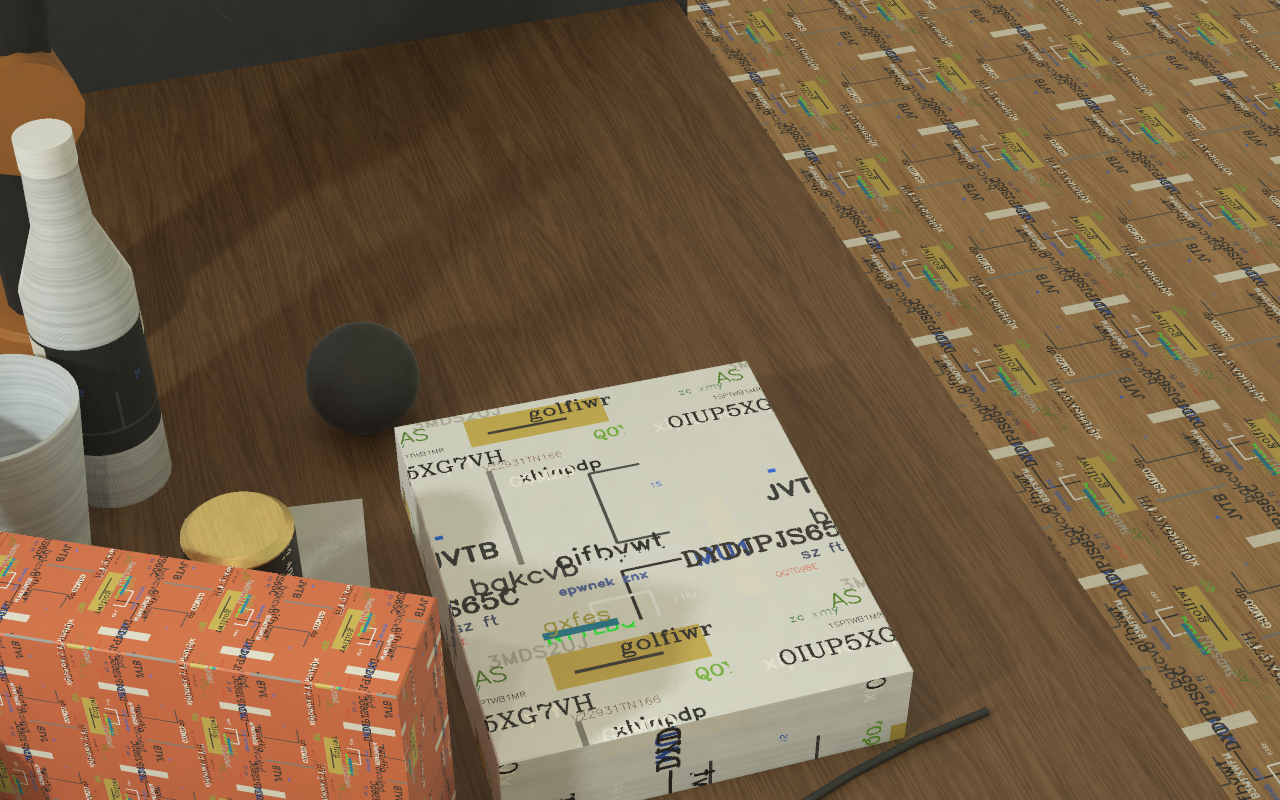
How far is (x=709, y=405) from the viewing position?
43.70 inches

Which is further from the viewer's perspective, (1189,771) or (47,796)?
(1189,771)

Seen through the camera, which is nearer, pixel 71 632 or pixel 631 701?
pixel 71 632

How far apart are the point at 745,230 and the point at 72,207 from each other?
0.484 metres

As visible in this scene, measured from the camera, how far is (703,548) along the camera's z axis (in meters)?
1.022

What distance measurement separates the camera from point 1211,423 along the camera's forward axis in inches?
97.99

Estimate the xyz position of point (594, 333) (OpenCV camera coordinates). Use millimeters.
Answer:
(-29, -42, 1243)

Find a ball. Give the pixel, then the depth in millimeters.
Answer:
[362, 378], 1123 millimeters

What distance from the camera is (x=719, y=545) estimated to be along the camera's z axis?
3.359 feet

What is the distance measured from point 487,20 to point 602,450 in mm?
565

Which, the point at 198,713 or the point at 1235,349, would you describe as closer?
the point at 198,713

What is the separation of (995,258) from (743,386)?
1.705m

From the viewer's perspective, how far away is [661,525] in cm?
103.5

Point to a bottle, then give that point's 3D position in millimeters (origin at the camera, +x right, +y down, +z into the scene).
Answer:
[89, 321], at (-290, -41, 1036)

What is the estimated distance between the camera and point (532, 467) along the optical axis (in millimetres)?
1070

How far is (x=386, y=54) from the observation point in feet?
4.945

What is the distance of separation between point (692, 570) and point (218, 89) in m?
0.655

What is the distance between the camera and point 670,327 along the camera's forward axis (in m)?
1.248

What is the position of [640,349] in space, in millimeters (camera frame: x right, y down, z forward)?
(0, -32, 1231)
